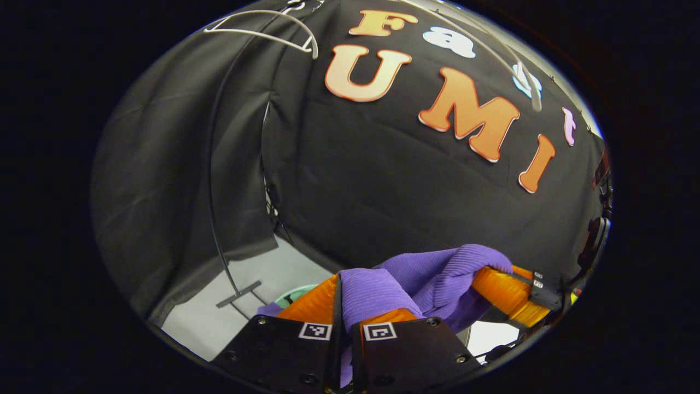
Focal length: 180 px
The distance from the camera to the point at (x=349, y=73) is 51.1 cm.
The camera sees the point at (x=241, y=89) at a depth of 44.6 cm.
Comparing the point at (x=439, y=175) with the point at (x=396, y=227), the object at greater depth is the point at (x=396, y=227).
The estimated distance from the point at (x=473, y=170) to the point at (x=396, y=227) is 43.4 cm.
Measured point to point, the point at (x=349, y=73) and the point at (x=439, y=175) are 57.7 cm apart.
